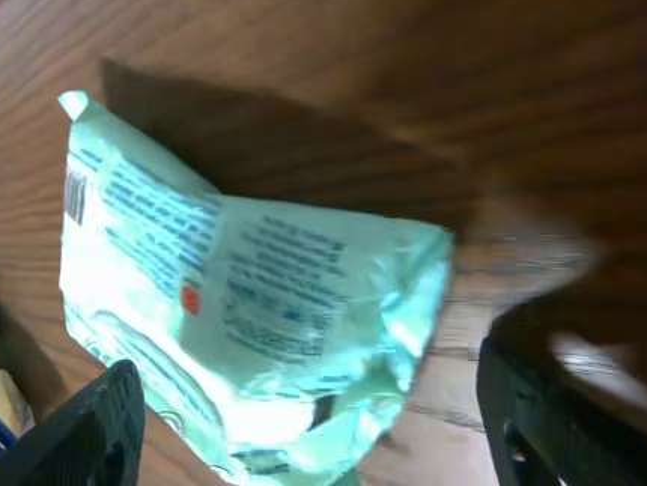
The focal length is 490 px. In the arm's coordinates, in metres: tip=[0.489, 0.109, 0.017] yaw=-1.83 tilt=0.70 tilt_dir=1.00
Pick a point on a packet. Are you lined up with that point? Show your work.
Packet: pixel (255, 298)
Where the gripper would land if lowered straight down: (314, 377)
Error right in the picture ≈ -0.017 m
Error up in the picture ≈ 0.013 m
Picture right, in the arm's axes = (cos(yaw), sin(yaw)) = (cos(-1.83), sin(-1.83)) = (-0.256, -0.967)
Picture up, in the arm's axes = (-sin(yaw), cos(yaw)) = (0.967, -0.256)
Move = error right × picture right + error up × picture up = -0.017 × (-0.256, -0.967) + 0.013 × (0.967, -0.256) = (0.017, 0.013) m
Target = tip + move = (0.489, 0.109) + (0.017, 0.013) = (0.506, 0.122) m
Distance to move = √(0.017² + 0.013²) = 0.021 m
Lined up (within 0.02 m)? 0.021 ≥ 0.02, so no
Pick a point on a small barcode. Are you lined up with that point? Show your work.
Small barcode: pixel (77, 196)
Where the gripper would land if lowered straight down: (314, 377)
Error right in the picture ≈ -0.084 m
Error up in the picture ≈ 0.027 m
Picture right, in the arm's axes = (cos(yaw), sin(yaw)) = (cos(-1.83), sin(-1.83)) = (-0.256, -0.967)
Picture up, in the arm's axes = (-sin(yaw), cos(yaw)) = (0.967, -0.256)
Move = error right × picture right + error up × picture up = -0.084 × (-0.256, -0.967) + 0.027 × (0.967, -0.256) = (0.048, 0.074) m
Target = tip + move = (0.489, 0.109) + (0.048, 0.074) = (0.537, 0.183) m
Distance to move = √(0.048² + 0.074²) = 0.088 m
Lined up (within 0.02 m)? 0.088 ≥ 0.02, so no
